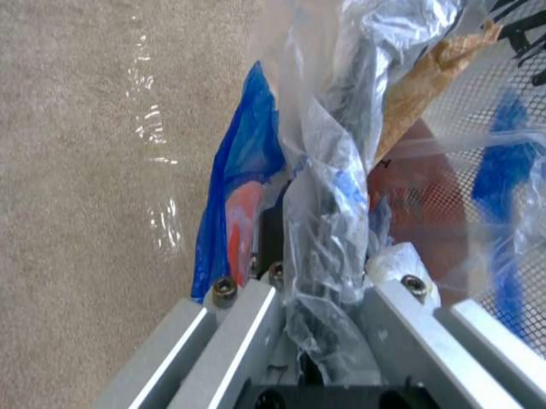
[request] How far does the spot at pixel (100, 333) lie from the point of view of this shot? Answer in a sentence.
[reply] Relative to the camera, the spot at pixel (100, 333) sits at a depth of 32.7 cm.
[request] How far does the spot at pixel (194, 44) lie from the point of view of this shot? Answer in a sentence.
[reply] Relative to the camera, the spot at pixel (194, 44) sits at a depth of 46.2 cm.
[request] How far does the spot at pixel (140, 122) lie from the point of view of this shot? Answer in a sentence.
[reply] Relative to the camera, the spot at pixel (140, 122) sits at a depth of 39.7 cm.
